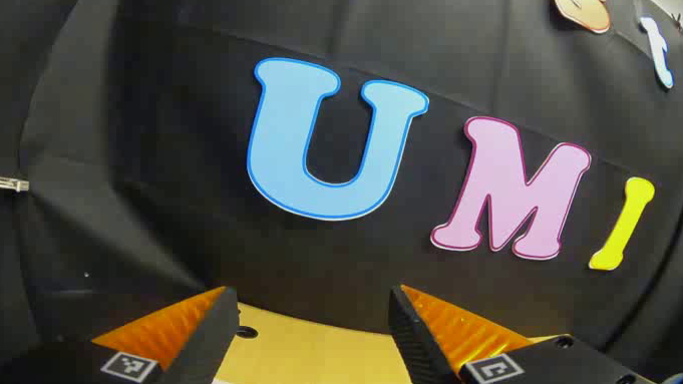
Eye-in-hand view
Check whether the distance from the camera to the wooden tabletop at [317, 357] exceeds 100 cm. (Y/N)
N

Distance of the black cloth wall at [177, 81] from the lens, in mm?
~565 mm

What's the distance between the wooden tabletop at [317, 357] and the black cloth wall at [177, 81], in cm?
~75.0 cm

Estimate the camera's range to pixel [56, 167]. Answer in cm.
~56.2 cm

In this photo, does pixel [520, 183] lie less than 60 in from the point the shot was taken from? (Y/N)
Y

